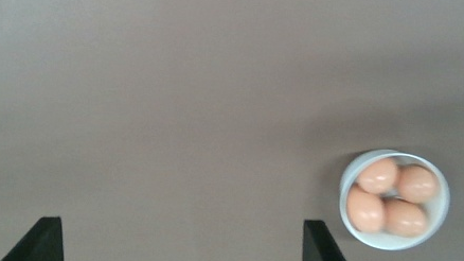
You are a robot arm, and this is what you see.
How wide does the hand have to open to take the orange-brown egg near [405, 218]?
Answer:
4.5 cm.
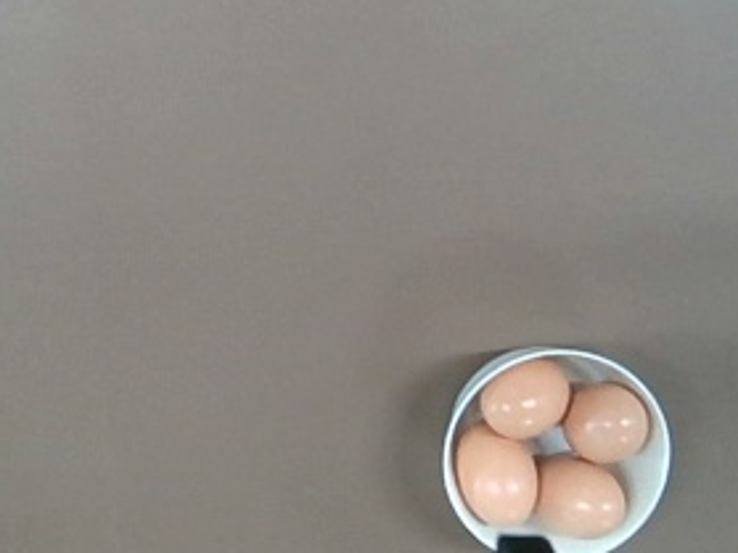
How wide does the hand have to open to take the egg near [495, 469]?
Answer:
3.9 cm.
